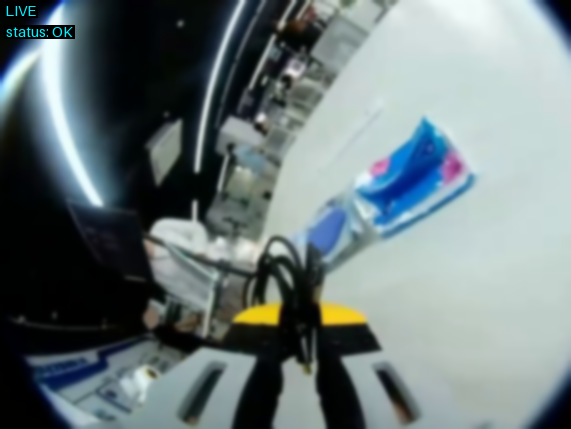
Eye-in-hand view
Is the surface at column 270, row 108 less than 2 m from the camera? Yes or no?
No
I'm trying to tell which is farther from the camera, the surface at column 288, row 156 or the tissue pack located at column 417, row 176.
surface at column 288, row 156
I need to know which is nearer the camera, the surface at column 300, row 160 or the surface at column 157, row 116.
surface at column 300, row 160
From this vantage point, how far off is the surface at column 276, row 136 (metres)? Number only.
2.94
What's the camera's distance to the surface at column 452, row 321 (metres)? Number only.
0.10
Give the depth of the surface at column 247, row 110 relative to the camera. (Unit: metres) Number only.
3.40
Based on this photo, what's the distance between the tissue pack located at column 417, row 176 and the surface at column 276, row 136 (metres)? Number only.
3.01
